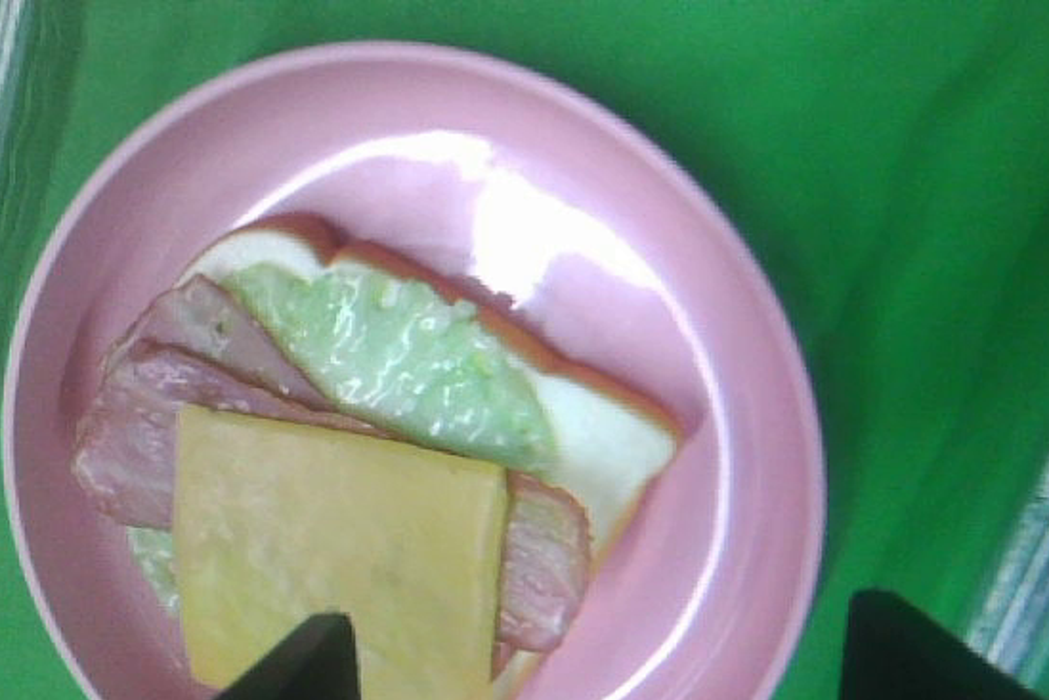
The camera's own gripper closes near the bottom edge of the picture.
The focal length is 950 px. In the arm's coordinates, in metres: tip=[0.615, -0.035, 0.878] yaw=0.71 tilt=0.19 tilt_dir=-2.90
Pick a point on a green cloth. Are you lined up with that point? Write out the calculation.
Green cloth: at (939, 173)
Spot straight below the gripper: (657, 423)
Gap right in the picture ≈ 0.064 m
Gap up in the picture ≈ 0.059 m
Picture right, in the arm's axes = (cos(yaw), sin(yaw)) = (cos(0.71), sin(0.71)) = (0.758, 0.652)
Picture up, in the arm's axes = (-sin(yaw), cos(yaw)) = (-0.652, 0.758)
Move = gap right × picture right + gap up × picture up = 0.064 × (0.758, 0.652) + 0.059 × (-0.652, 0.758) = (0.010, 0.086) m
Goal = tip + move = (0.615, -0.035) + (0.010, 0.086) = (0.625, 0.051) m
Distance to move = √(0.010² + 0.086²) = 0.087 m
Lined up (within 0.02 m)? 0.087 ≥ 0.02, so no
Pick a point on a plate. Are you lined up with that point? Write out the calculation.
Plate: at (446, 153)
Spot straight below the gripper: (657, 423)
Gap right in the picture ≈ -0.056 m
Gap up in the picture ≈ 0.062 m
Picture right, in the arm's axes = (cos(yaw), sin(yaw)) = (cos(0.71), sin(0.71)) = (0.758, 0.652)
Picture up, in the arm's axes = (-sin(yaw), cos(yaw)) = (-0.652, 0.758)
Move = gap right × picture right + gap up × picture up = -0.056 × (0.758, 0.652) + 0.062 × (-0.652, 0.758) = (-0.083, 0.010) m
Goal = tip + move = (0.615, -0.035) + (-0.083, 0.010) = (0.532, -0.025) m
Distance to move = √((-0.083)² + 0.010²) = 0.084 m
Lined up (within 0.02 m)? 0.084 ≥ 0.02, so no
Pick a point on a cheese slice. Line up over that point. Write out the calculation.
Cheese slice: at (302, 521)
Spot straight below the gripper: (657, 423)
Gap right in the picture ≈ -0.086 m
Gap up in the picture ≈ -0.026 m
Picture right, in the arm's axes = (cos(yaw), sin(yaw)) = (cos(0.71), sin(0.71)) = (0.758, 0.652)
Picture up, in the arm's axes = (-sin(yaw), cos(yaw)) = (-0.652, 0.758)
Move = gap right × picture right + gap up × picture up = -0.086 × (0.758, 0.652) + (-0.026) × (-0.652, 0.758) = (-0.048, -0.076) m
Goal = tip + move = (0.615, -0.035) + (-0.048, -0.076) = (0.567, -0.111) m
Distance to move = √((-0.048)² + (-0.076)²) = 0.090 m
Already lined up (within 0.02 m)? 0.090 ≥ 0.02, so no
